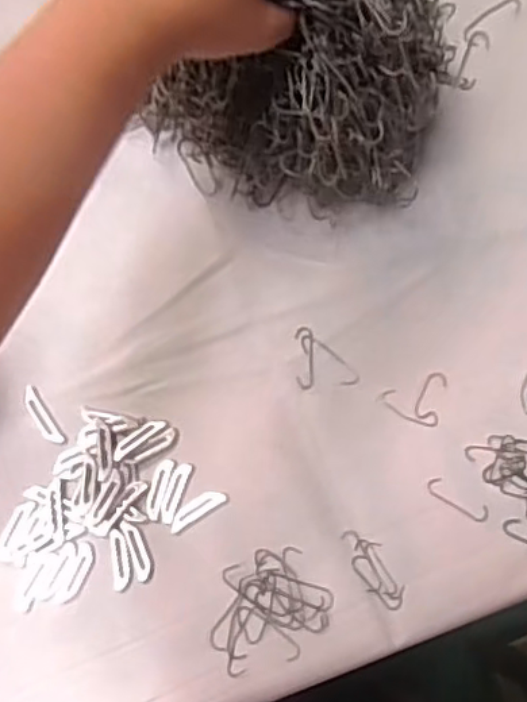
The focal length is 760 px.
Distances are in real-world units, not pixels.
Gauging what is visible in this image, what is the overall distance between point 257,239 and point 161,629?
0.265 m

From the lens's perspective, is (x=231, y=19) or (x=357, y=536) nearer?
(x=231, y=19)

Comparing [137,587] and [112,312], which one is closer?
[137,587]

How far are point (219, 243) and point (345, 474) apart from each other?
0.176m

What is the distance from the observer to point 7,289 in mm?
311

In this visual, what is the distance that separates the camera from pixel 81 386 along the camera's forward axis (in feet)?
1.709

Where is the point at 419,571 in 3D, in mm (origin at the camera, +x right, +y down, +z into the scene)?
(102, 145, 474)

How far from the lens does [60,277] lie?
54.0cm

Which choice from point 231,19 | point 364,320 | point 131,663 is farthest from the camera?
point 364,320

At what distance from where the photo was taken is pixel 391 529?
483mm

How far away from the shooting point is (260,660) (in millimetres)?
461

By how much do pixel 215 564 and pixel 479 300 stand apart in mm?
253

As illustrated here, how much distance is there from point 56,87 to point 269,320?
227mm

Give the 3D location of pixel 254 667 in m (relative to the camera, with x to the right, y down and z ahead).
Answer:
(-0.007, 0.202, 0.460)

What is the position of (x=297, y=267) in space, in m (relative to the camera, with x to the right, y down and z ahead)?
(0.025, -0.051, 0.533)

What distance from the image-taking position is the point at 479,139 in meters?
0.563

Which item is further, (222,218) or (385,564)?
(222,218)

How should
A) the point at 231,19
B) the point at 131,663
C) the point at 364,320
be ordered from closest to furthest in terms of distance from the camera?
the point at 231,19
the point at 131,663
the point at 364,320

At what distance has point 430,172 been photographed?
1.836 feet

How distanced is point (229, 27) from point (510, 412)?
10.95 inches

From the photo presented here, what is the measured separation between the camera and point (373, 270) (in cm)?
53.4

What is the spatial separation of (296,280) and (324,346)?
4.8cm

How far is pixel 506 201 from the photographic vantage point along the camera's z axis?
1.795 ft
